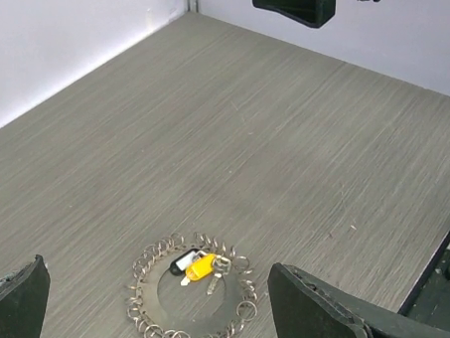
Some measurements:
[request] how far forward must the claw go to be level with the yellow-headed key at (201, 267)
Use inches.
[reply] 7.7 in
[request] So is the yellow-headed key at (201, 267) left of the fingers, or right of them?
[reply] right
